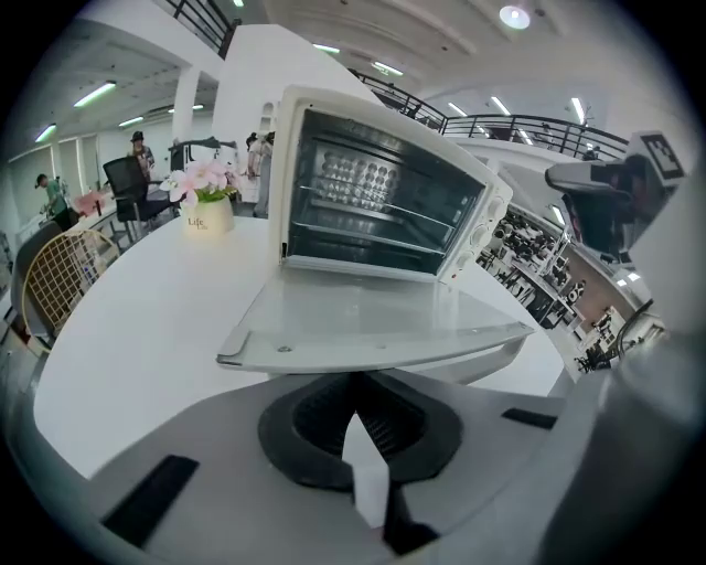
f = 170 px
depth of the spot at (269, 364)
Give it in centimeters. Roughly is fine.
Approximately 8 centimeters
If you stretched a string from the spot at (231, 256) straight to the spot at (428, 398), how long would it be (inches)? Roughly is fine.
Approximately 14 inches
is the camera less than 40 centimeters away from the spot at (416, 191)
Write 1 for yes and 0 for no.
1
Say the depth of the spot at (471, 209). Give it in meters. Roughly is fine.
Approximately 0.27 meters
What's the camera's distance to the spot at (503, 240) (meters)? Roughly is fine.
Approximately 2.71 meters
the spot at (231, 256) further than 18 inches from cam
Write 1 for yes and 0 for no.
0
